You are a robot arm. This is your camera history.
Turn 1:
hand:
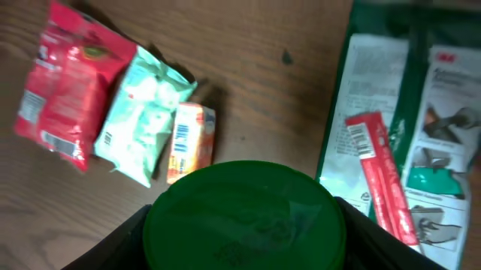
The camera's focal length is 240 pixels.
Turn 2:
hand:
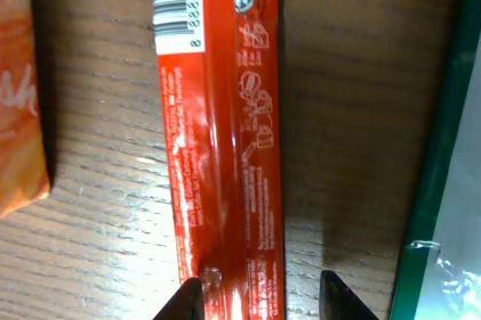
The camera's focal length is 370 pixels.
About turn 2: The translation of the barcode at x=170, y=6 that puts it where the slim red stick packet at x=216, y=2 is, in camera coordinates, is 0.4 inches to the right, 0.0 inches up and 0.0 inches forward.
